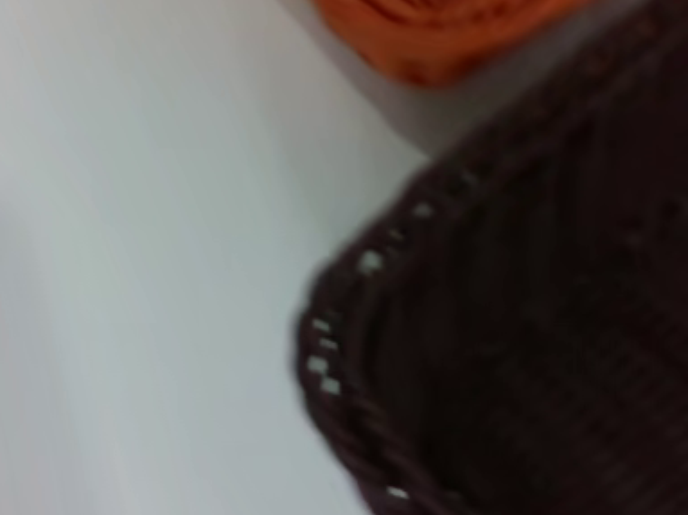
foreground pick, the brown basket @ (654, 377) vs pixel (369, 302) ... Pixel (369, 302)
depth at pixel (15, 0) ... 15 inches
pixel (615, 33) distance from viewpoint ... 12 inches
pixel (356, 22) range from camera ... 12 inches
